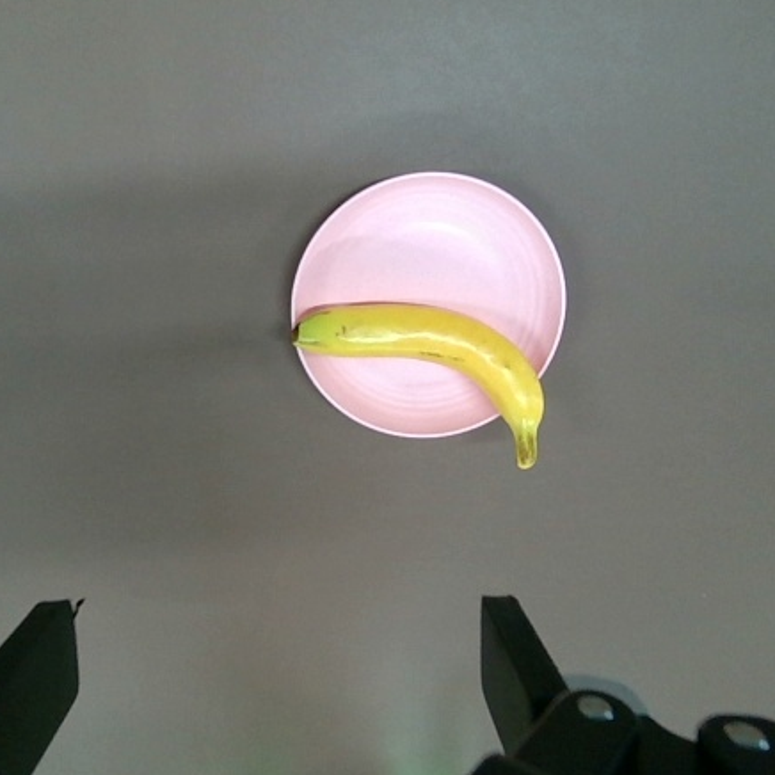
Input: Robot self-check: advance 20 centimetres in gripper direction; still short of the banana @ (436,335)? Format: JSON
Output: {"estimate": true}
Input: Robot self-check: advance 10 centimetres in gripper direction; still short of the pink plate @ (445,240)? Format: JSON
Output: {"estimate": true}
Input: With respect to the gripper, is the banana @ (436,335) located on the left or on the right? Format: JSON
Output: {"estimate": "right"}
